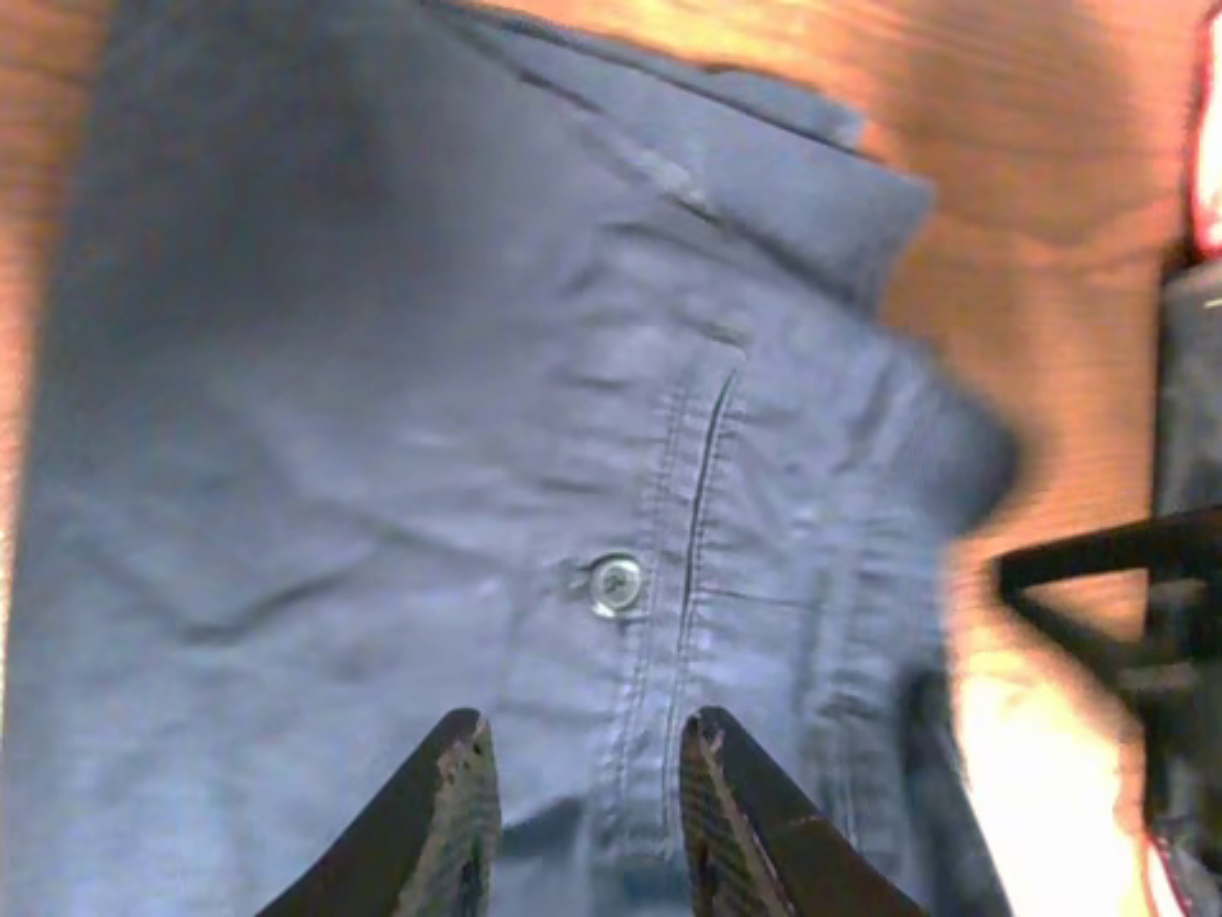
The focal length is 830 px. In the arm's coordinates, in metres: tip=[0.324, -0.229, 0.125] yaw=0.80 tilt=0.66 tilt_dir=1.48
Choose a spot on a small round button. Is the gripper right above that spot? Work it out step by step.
Small round button: at (614, 576)
Going straight down, the gripper lands at: (313, 561)
Error right in the picture ≈ 0.090 m
Error up in the picture ≈ -0.012 m
Picture right, in the arm's axes = (cos(yaw), sin(yaw)) = (cos(0.80), sin(0.80)) = (0.697, 0.717)
Picture up, in the arm's axes = (-sin(yaw), cos(yaw)) = (-0.717, 0.697)
Move = error right × picture right + error up × picture up = 0.090 × (0.697, 0.717) + (-0.012) × (-0.717, 0.697) = (0.071, 0.056) m
Target = tip + move = (0.324, -0.229) + (0.071, 0.056) = (0.395, -0.173) m
Length of the move = √(0.071² + 0.056²) = 0.090 m
Lined up (within 0.02 m)? 0.090 ≥ 0.02, so no
